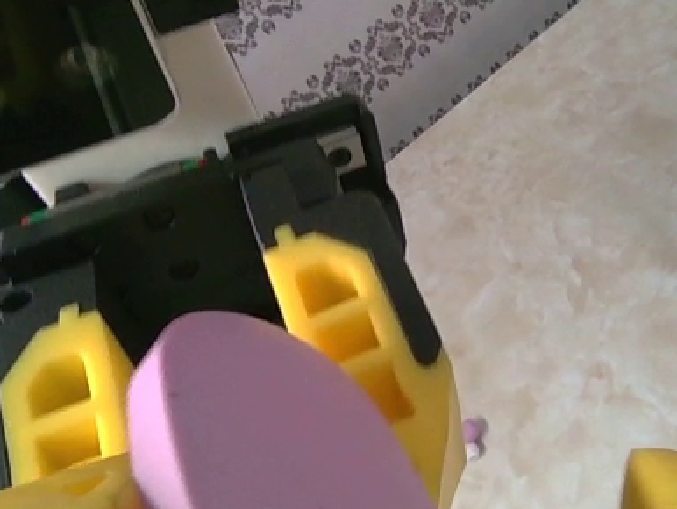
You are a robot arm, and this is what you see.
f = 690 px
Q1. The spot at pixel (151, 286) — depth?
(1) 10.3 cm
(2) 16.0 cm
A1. 2

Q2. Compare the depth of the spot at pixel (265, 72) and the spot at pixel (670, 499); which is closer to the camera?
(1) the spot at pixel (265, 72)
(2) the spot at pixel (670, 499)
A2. 2

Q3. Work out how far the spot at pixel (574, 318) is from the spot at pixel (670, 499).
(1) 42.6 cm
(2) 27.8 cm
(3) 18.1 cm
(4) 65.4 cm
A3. 1

